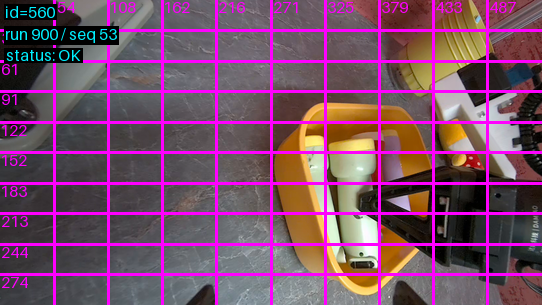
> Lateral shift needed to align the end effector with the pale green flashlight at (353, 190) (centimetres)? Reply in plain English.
5.0 cm to the right to line up with the pale green flashlight at (353, 190).
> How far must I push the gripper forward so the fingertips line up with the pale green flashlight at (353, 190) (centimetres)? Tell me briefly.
12.9 cm or so.
